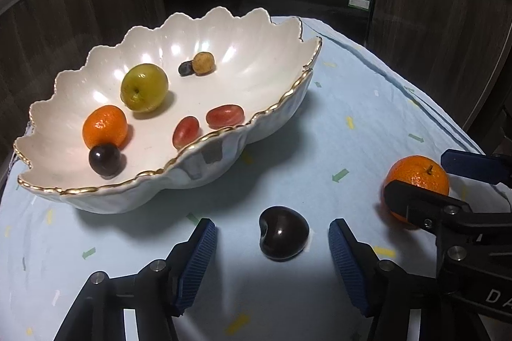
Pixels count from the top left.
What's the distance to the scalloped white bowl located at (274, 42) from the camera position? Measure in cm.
20 centimetres
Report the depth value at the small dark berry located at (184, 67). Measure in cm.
22 centimetres
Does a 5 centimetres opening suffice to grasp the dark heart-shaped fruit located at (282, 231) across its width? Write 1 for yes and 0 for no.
1
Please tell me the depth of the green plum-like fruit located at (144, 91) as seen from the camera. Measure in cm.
16 centimetres
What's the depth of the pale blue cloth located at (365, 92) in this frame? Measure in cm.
21 centimetres
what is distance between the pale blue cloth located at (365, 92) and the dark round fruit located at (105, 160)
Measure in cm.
25 centimetres
